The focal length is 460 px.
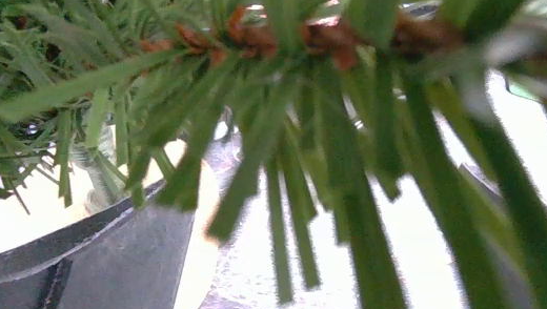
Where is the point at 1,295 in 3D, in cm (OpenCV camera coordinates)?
(-3.6, 1.9, 6.8)

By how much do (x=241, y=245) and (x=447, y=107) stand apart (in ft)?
0.540

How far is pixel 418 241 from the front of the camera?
0.232 metres

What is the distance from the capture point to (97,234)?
3.86 inches

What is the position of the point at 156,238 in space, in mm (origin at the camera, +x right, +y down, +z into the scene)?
(-29, 21, 120)

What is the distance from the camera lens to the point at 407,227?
235 millimetres

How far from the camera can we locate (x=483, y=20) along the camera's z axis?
0.219ft

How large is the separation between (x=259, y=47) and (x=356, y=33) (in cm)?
2.3

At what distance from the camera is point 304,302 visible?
209mm

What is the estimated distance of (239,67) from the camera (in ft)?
0.307

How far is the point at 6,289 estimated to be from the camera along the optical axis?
0.069m

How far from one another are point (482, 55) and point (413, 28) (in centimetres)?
1.2

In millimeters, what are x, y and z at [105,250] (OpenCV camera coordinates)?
(-32, 19, 96)

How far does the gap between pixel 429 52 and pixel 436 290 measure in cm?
17.7

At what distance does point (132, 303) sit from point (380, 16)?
8.2 cm

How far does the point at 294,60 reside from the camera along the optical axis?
0.281ft

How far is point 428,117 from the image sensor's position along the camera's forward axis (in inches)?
2.65

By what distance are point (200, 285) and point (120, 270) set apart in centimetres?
11.2
